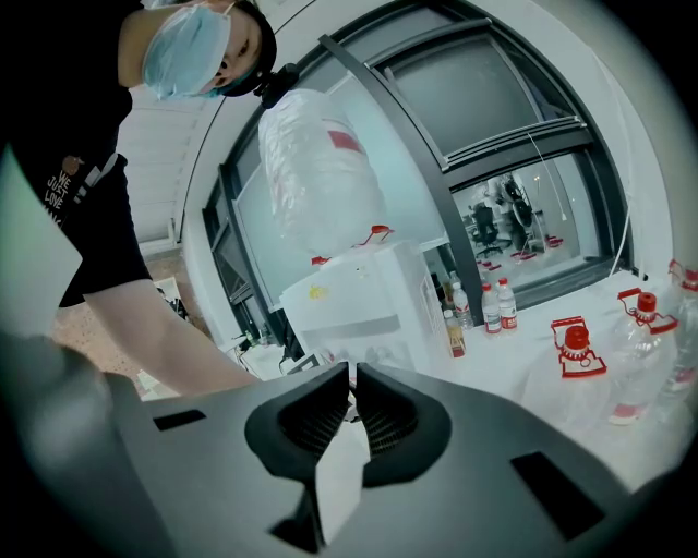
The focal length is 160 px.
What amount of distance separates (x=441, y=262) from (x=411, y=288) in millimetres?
908

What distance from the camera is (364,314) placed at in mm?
273

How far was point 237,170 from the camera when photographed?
1616mm

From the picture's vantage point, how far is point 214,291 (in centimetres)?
216.8

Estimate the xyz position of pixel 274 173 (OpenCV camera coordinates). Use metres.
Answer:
(-0.195, -0.270, 0.349)

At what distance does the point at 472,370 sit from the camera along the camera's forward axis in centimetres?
46.4

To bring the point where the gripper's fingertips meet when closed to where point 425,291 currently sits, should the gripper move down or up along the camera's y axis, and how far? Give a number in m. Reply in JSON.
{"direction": "up", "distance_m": 0.029}

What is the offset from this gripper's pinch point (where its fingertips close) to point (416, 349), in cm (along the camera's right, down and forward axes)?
(11.6, 6.3, 15.0)

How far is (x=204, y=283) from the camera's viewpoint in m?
2.075

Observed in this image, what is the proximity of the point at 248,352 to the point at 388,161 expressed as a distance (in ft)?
8.796

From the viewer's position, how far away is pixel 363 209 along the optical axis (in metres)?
0.337

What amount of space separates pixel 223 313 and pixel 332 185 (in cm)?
286.0

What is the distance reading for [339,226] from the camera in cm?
33.8

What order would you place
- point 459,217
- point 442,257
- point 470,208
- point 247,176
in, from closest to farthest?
point 459,217
point 470,208
point 442,257
point 247,176

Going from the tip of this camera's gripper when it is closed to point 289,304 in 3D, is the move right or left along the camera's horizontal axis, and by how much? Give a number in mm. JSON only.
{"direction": "left", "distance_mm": 142}

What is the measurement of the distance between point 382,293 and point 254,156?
6.973ft

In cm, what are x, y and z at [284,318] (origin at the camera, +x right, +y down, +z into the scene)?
(-77.8, 43.6, 179.4)

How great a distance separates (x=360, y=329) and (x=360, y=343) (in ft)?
0.116

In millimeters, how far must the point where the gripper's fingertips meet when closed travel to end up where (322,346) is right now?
321

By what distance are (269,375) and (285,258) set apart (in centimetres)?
104.3

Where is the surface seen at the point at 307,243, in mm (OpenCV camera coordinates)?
(-102, -86, 364)

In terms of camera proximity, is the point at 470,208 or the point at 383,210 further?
the point at 470,208

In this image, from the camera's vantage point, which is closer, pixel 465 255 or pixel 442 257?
pixel 465 255

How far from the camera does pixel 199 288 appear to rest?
223.7 centimetres

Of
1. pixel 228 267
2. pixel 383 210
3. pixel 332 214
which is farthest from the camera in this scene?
pixel 228 267

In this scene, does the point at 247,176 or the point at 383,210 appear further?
the point at 247,176

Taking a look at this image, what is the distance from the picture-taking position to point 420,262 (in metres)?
0.402
